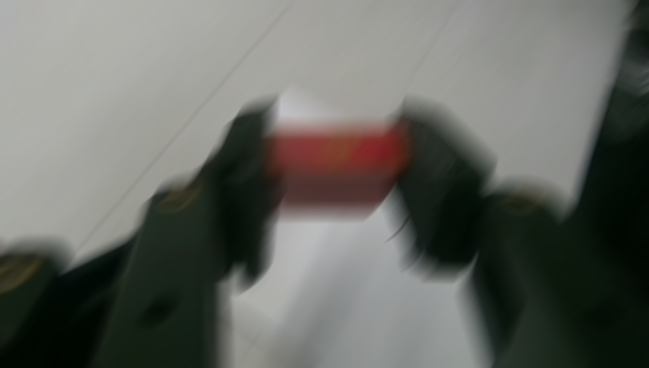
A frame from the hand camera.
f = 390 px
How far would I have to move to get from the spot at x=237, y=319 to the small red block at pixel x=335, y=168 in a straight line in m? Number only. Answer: 0.115
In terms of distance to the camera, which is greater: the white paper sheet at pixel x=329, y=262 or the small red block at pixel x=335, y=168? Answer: white paper sheet
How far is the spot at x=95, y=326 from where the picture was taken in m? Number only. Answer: 0.060
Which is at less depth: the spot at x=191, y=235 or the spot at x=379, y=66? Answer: spot at x=191, y=235
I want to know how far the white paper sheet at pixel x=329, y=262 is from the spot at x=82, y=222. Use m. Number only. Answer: 0.120
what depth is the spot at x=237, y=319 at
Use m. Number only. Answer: 0.169
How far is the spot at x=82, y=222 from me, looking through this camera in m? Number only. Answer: 0.180
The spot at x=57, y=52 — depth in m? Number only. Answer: 0.218
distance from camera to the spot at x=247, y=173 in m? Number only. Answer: 0.071
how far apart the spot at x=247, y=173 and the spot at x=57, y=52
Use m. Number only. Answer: 0.219
